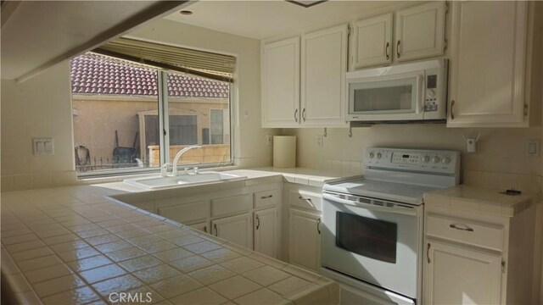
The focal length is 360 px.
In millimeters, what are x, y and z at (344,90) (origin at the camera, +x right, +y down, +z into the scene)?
(595, -506, 2914)

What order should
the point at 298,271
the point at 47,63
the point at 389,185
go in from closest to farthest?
the point at 298,271
the point at 47,63
the point at 389,185

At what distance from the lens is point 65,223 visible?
1.33 metres

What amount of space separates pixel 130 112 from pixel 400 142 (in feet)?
7.11

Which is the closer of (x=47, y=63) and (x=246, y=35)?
(x=47, y=63)

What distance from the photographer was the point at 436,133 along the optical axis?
2.66 m

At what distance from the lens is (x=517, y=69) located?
6.62 ft

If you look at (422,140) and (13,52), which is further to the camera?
(422,140)

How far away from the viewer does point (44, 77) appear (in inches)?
93.4

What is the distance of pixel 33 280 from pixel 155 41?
2.41 meters

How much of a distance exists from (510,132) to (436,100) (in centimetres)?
51

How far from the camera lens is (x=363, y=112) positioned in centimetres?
272

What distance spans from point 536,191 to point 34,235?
8.55 ft

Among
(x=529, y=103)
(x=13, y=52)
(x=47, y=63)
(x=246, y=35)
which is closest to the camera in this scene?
(x=13, y=52)

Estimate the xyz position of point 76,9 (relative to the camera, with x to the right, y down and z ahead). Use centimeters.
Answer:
(-40, -29, 73)

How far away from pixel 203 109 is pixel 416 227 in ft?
6.86

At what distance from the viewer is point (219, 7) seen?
8.55ft

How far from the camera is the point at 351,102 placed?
9.13ft

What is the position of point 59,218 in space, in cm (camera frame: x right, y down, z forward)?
(-84, 26, 142)

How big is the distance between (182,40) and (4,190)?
5.56ft

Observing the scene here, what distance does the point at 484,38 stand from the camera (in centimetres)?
214

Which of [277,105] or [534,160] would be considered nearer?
[534,160]

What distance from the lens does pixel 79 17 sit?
78 cm
